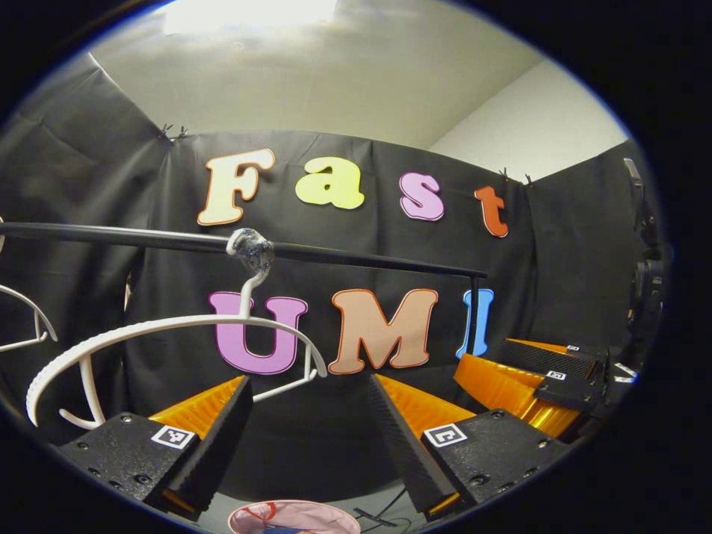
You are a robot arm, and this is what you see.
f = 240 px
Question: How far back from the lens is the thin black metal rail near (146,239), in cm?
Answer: 14.4 cm

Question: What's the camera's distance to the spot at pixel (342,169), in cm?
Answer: 80.6 cm

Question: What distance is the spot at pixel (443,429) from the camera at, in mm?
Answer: 72 mm

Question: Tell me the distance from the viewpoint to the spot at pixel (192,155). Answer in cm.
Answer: 71.9 cm

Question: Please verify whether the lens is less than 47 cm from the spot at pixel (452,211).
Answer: no

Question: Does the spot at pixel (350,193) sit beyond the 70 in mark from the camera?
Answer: no

